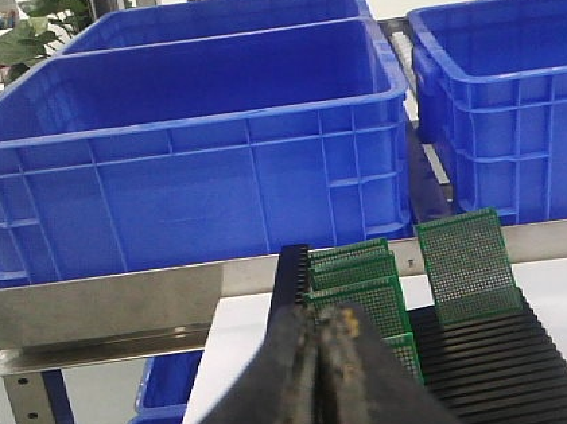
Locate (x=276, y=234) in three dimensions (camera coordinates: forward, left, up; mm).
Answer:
(627, 6, -22)

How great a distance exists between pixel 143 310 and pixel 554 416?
16.15 inches

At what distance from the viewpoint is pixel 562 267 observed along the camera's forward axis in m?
0.590

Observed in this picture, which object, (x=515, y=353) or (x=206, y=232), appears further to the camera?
(x=206, y=232)

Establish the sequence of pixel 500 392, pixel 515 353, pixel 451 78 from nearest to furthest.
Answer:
pixel 500 392, pixel 515 353, pixel 451 78

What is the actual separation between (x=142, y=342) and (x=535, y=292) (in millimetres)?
383

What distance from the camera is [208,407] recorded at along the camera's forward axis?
0.475m

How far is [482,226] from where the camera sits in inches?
18.51

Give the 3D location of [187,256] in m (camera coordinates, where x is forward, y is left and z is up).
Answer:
(0.640, 0.091, -0.043)

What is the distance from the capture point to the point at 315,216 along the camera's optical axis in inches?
24.28

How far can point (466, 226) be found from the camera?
47.2cm

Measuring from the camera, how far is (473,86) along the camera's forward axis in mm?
552

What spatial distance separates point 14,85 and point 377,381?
0.737m

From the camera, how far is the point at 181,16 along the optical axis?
1.143 m

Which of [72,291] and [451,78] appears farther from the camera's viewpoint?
[72,291]

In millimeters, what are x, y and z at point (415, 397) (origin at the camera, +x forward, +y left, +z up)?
(81, -16, -23)

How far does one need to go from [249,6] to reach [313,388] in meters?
1.101

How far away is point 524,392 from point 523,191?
0.263 metres

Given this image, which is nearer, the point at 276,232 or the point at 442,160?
the point at 276,232

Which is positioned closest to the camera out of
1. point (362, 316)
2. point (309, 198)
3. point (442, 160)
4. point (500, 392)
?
point (362, 316)

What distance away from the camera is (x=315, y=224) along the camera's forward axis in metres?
0.621

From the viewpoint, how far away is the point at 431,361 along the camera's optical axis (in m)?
0.435

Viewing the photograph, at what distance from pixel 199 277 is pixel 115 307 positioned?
0.089 metres
